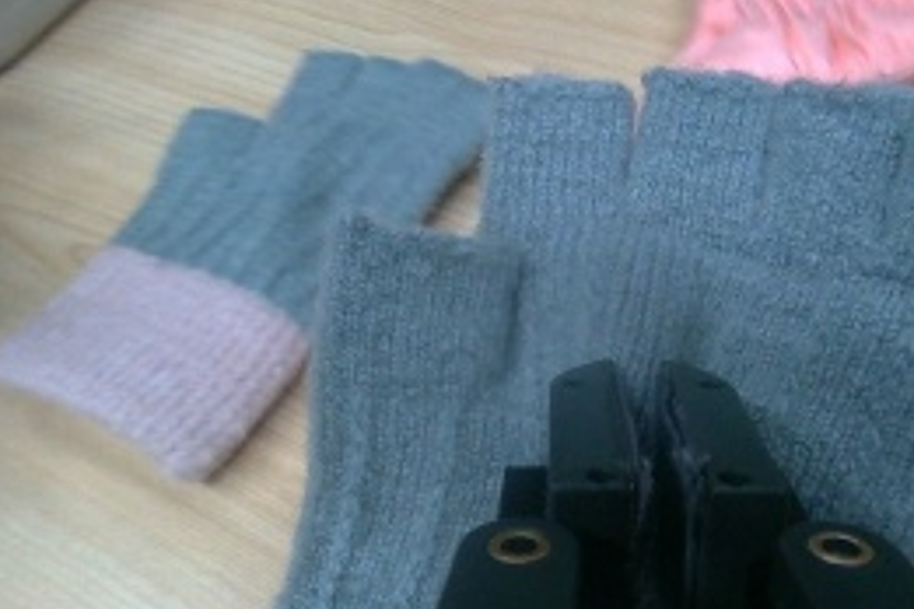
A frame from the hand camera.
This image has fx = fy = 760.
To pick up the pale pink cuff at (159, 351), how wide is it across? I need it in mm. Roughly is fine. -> 53 mm
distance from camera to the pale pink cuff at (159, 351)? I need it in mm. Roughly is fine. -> 208 mm
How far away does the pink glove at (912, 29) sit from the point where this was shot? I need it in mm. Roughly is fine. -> 179 mm
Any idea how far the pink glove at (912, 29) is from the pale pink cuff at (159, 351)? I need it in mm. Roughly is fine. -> 209 mm
